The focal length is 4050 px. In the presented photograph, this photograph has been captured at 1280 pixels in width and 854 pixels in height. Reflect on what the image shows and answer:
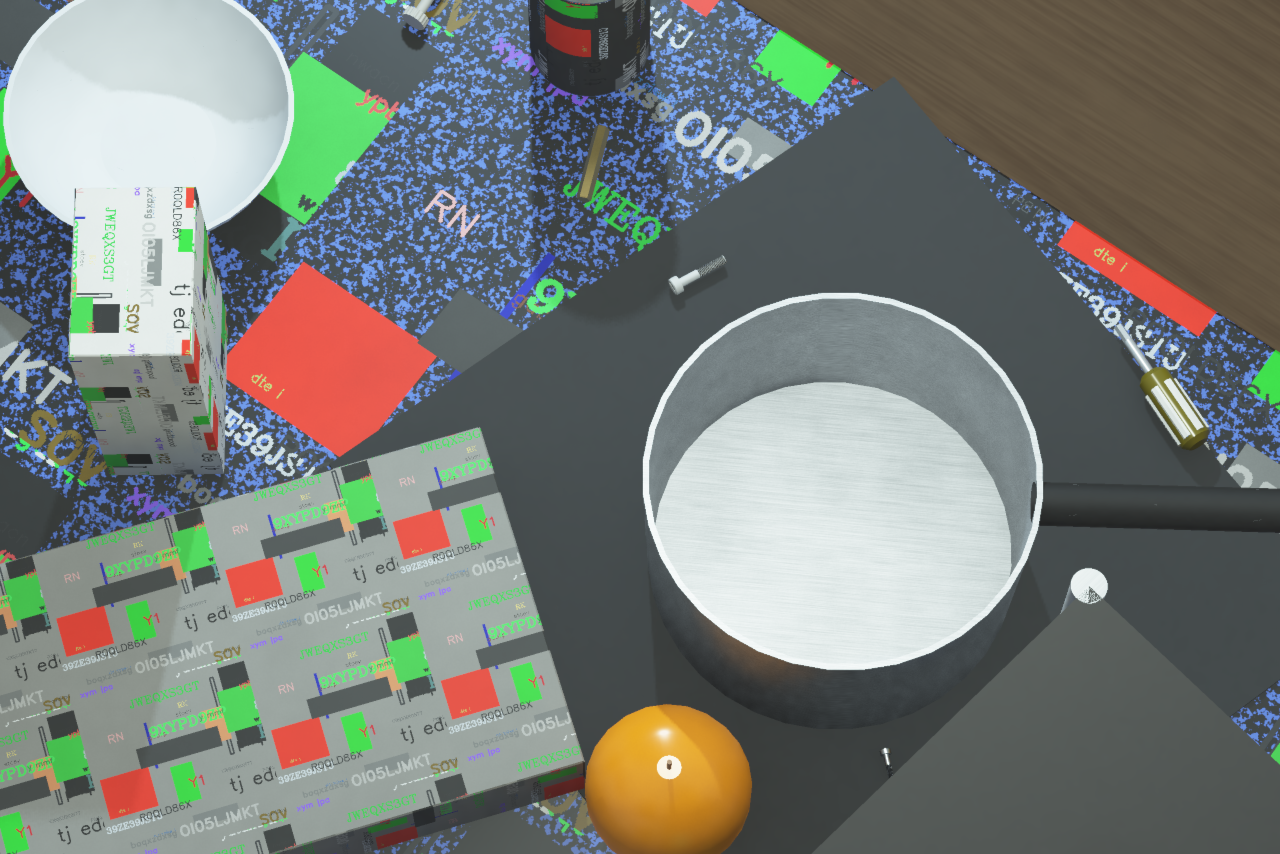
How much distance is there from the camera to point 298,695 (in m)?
2.05

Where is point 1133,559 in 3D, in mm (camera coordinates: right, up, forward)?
(259, -70, 2127)

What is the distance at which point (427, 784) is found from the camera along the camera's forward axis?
6.664 feet

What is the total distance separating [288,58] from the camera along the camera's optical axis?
222.9 centimetres

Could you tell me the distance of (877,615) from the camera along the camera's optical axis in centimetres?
211.1

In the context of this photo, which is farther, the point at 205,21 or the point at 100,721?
the point at 205,21

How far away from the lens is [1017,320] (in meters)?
2.17

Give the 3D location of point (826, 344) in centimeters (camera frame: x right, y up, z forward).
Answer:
(9.7, 4.3, 210.9)

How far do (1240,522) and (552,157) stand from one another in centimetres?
44.7

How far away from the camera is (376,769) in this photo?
203.4 cm

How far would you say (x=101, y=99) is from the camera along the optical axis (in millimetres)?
2214

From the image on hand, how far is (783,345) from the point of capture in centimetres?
210.1

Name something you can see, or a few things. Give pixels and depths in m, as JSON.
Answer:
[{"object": "bolt", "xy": [694, 275], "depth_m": 2.175}, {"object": "pot", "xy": [861, 508], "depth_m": 2.132}]

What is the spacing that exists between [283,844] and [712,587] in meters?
0.27

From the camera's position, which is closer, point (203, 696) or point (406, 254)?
point (203, 696)

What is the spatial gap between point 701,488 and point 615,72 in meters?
0.24

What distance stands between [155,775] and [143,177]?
35.3 cm
